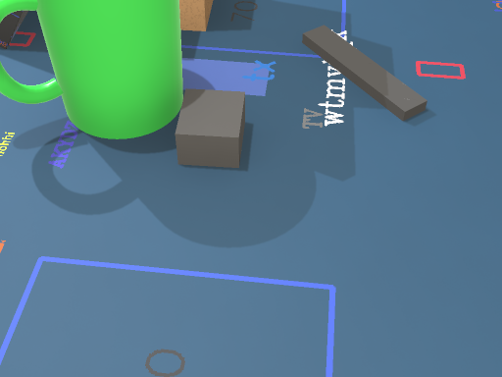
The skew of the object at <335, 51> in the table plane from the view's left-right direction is 55°.
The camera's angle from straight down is 44°.
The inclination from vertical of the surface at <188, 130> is 88°.
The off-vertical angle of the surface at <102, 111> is 2°.
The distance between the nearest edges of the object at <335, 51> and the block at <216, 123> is 7.6 cm.
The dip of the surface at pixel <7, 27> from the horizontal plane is 90°.
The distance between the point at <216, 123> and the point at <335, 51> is 11.4 cm.
